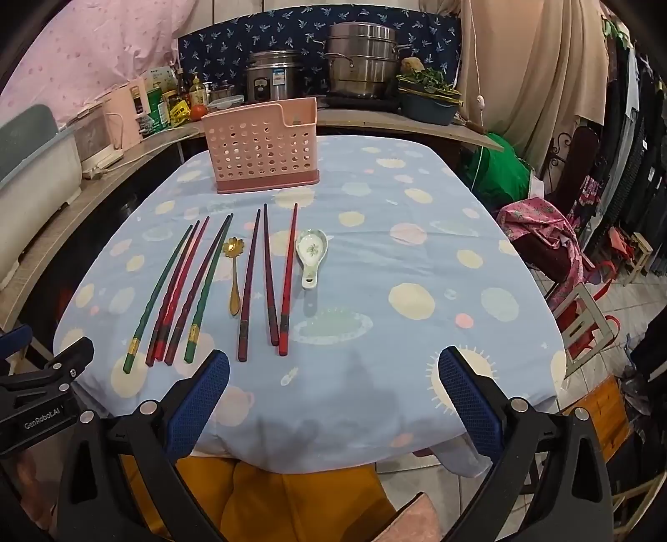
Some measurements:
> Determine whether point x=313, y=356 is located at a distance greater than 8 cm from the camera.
Yes.
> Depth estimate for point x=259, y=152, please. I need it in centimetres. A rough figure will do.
Approximately 36 cm.
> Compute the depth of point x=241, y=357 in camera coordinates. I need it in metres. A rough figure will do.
Approximately 0.20 m.
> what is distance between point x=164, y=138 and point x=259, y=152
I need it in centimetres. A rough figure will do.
Approximately 50 cm.
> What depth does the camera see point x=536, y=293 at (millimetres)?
Approximately 249 mm.
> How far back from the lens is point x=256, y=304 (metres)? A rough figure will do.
Approximately 0.25 m.
